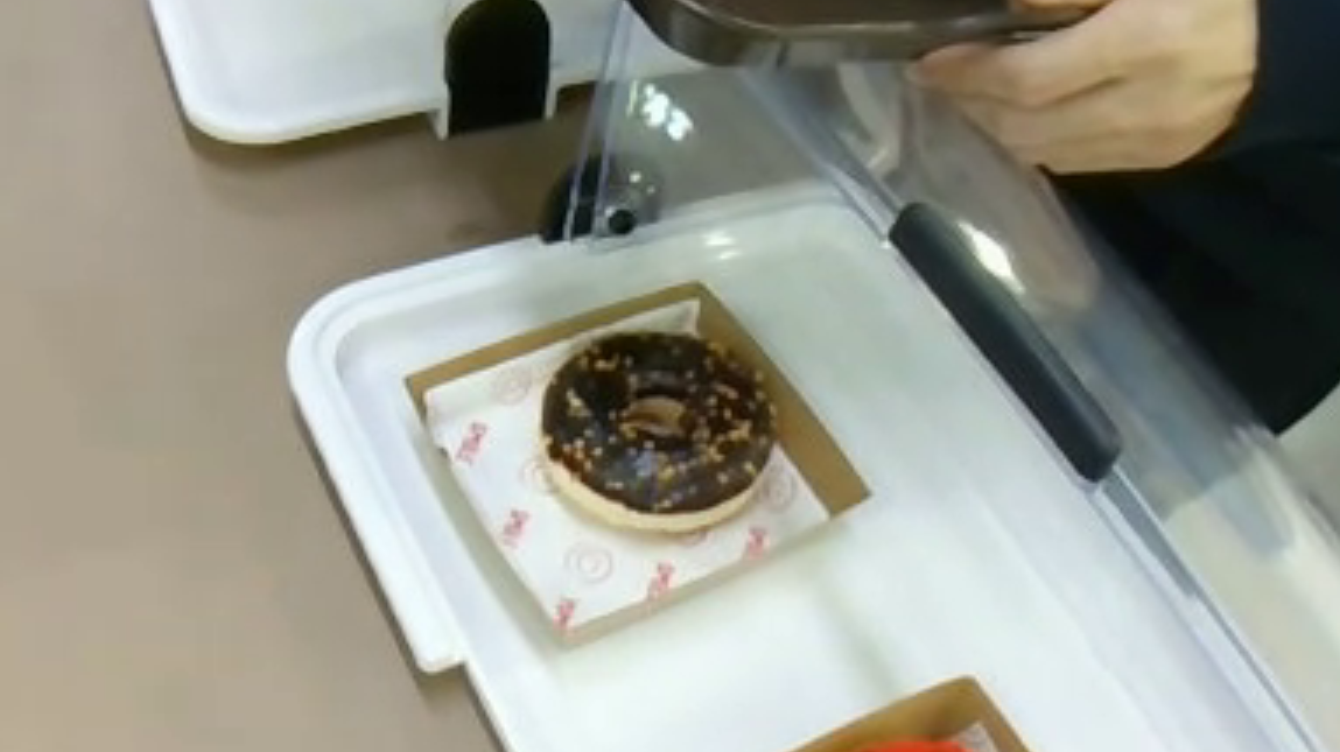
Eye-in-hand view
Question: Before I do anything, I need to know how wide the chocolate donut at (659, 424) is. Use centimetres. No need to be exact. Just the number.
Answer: 9

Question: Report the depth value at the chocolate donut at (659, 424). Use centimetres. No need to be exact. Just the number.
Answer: 50

